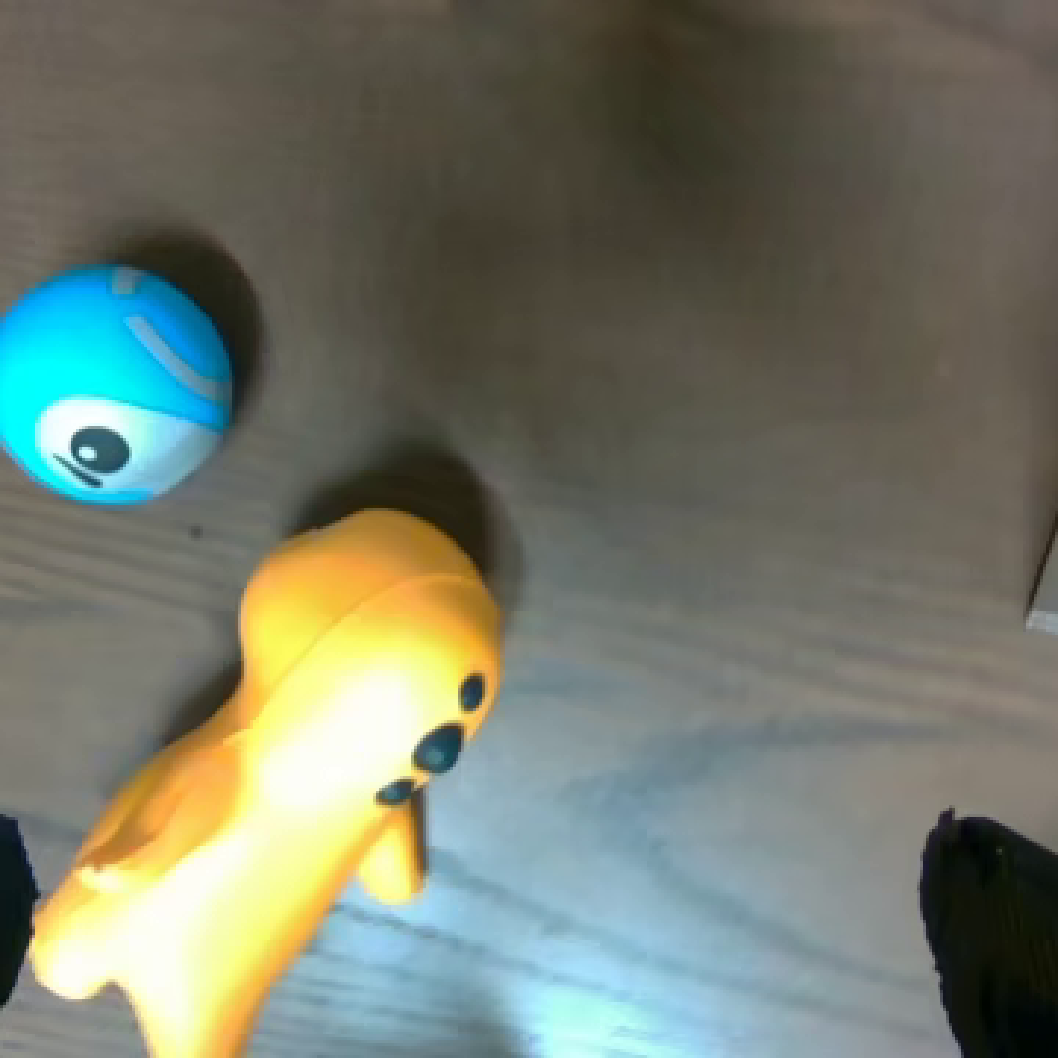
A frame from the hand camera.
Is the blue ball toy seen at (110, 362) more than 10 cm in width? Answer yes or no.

No

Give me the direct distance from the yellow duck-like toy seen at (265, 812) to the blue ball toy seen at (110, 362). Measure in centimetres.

10.7 cm

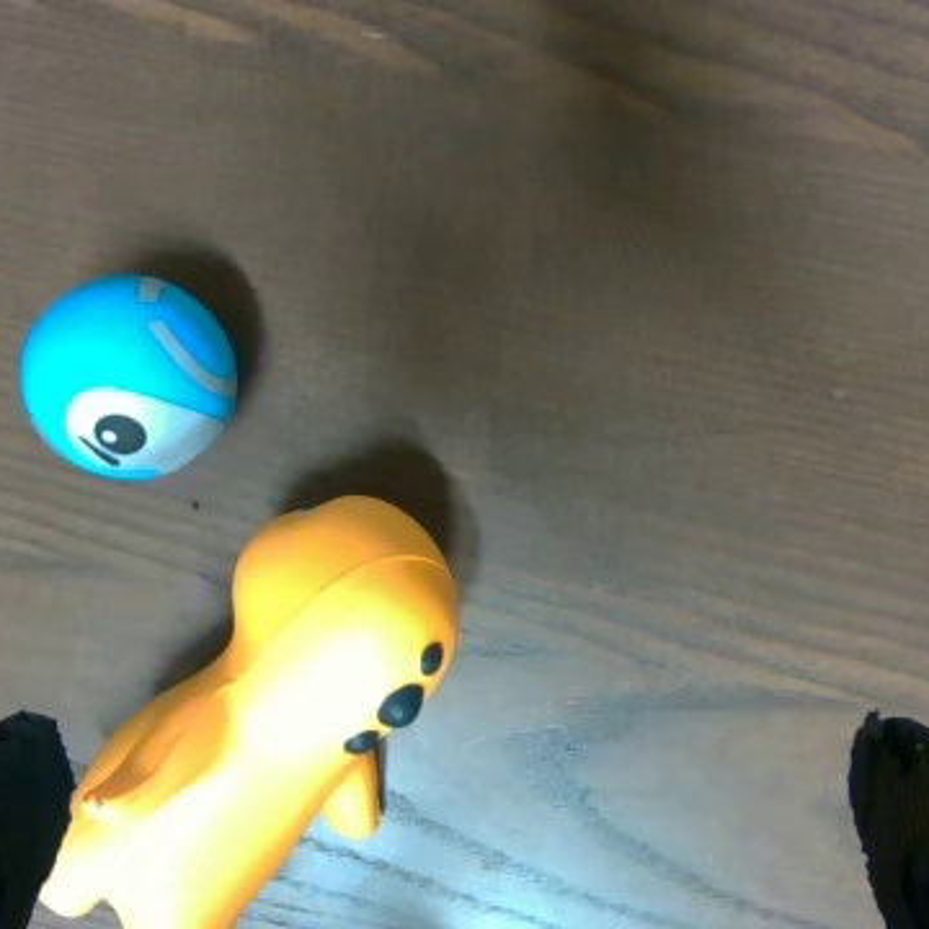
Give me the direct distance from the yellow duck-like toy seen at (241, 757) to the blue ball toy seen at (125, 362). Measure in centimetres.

10.6 cm

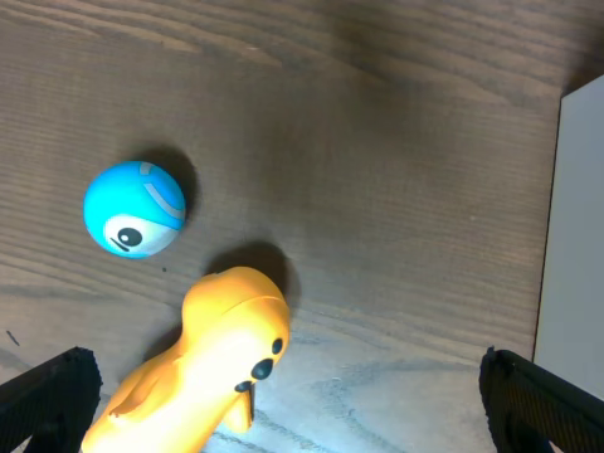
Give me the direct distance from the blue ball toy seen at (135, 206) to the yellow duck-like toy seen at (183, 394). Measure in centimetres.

10.4 cm

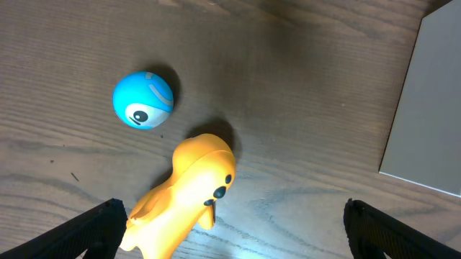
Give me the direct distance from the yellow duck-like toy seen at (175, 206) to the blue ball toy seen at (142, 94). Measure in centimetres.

10.7 cm

